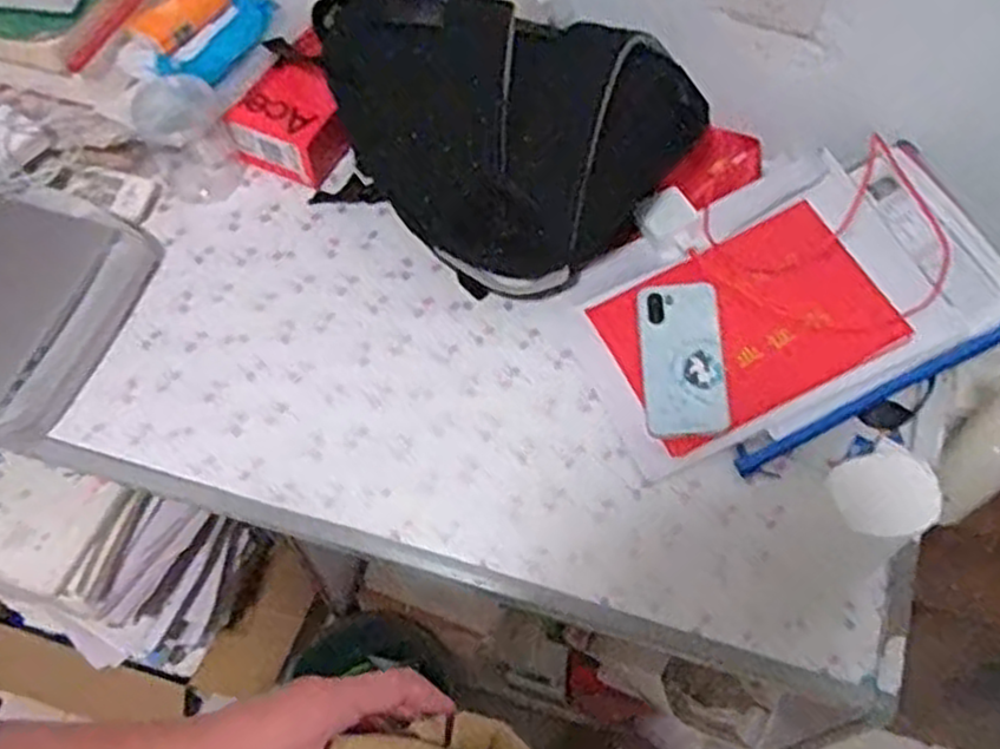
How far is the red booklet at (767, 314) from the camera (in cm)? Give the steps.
Edges: (628, 387), (861, 266)
Real size ≈ 26.2 cm
Apparent size = √((861 − 628)² + (387 − 266)²) = 263 px
Focal length ≈ 860 px
Distance = focal length × real size / apparent size = 860 × 26.2 / 263 = 85.7 cm
